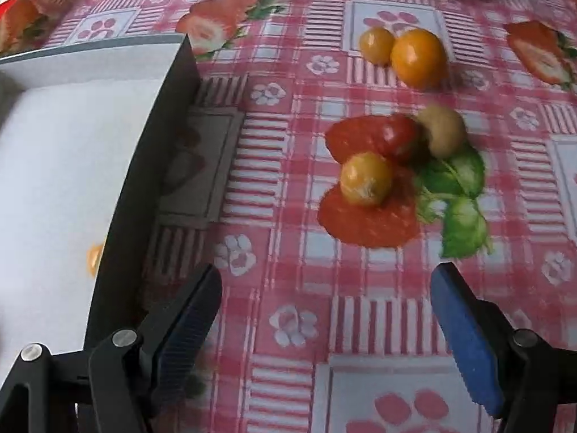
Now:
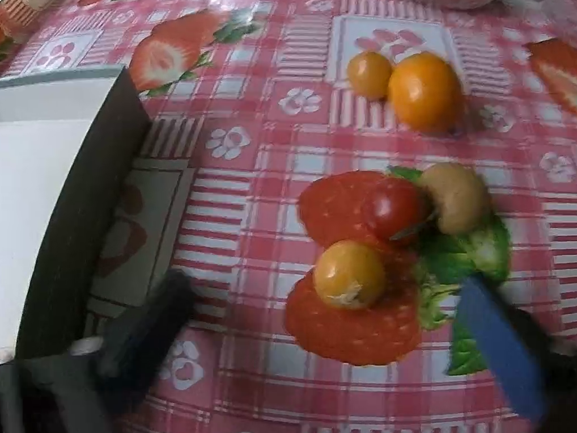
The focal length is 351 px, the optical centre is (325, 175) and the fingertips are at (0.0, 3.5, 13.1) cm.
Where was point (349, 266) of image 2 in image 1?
[365, 167]
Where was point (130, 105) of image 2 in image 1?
[190, 65]
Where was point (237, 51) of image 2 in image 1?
[268, 26]
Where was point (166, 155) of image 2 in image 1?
[218, 104]
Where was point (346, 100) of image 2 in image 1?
[358, 64]
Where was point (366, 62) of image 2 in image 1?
[373, 36]
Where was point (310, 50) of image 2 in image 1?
[327, 26]
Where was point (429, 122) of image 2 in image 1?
[422, 81]
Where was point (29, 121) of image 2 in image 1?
[83, 84]
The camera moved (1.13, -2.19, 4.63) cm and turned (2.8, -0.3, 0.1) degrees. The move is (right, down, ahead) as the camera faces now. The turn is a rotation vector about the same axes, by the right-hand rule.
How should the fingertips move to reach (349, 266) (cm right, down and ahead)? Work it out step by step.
Match in image 1: (365, 167)
Lens distortion: small
Without the rotation = (365, 167) rotated by (-2.8, 0.3, -0.1) degrees = (367, 184)
Disparity in y = 184 - 266 = -82 px
Pixels from centre = 184 - 175 = 9 px
Depth = (focal length * move down - pixels from centre * move ahead) / disparity = (351 * (-2.19) - 9 * 4.63) / (-82) = (-768.69 - 41.67) / (-82) = -810.36 / (-82) = 9.9 cm
Right of the camera = (x - centre x) * depth / focal length = (349 - 325) * 9.9 / 351 = 0.7 cm
Down from the camera = (y - centre y) * depth / focal length = (266 - 175) * 9.9 / 351 = 2.6 cm
Offset = (right, down, depth) - fingertips = (0.7, 2.6, 9.9) - (0.0, 3.5, 13.1) = (0.7, -0.9, -3.2) cm
Between the fingers? maybe
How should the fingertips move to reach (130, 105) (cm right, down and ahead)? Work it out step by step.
Match in image 1: (190, 65)
Lens distortion: too large to triangulate
Depth by eye ≈ 13.7 cm
Right of the camera ≈ -8.7 cm
Down from the camera ≈ -3.1 cm
Offset = (right, down, depth) - fingertips = (-8.7, -3.1, 13.7) - (0.0, 3.5, 13.1) = (-8.7, -6.6, 0.6) cm
Between the fingers? no
